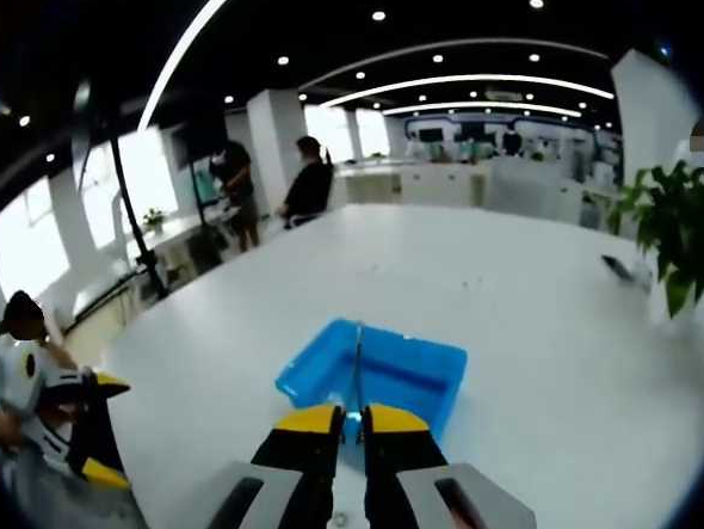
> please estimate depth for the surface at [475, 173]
84.2 inches
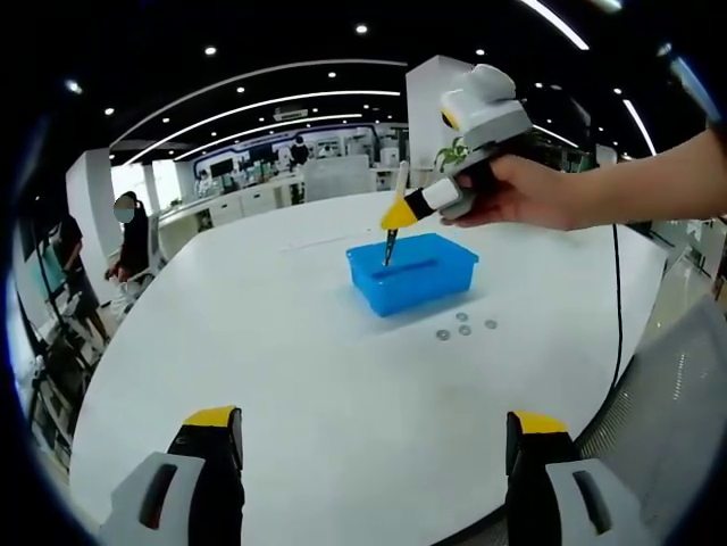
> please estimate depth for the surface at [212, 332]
11.7 inches
